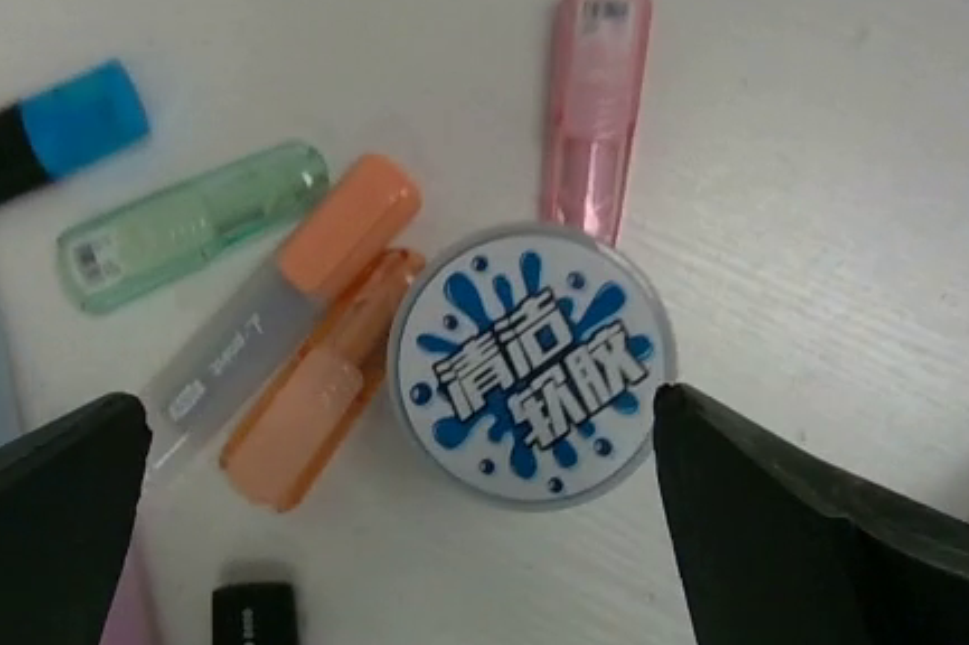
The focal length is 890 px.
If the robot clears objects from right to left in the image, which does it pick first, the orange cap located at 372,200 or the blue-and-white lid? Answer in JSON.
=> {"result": "the blue-and-white lid"}
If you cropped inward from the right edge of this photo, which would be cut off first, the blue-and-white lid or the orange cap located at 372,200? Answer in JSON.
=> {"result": "the blue-and-white lid"}
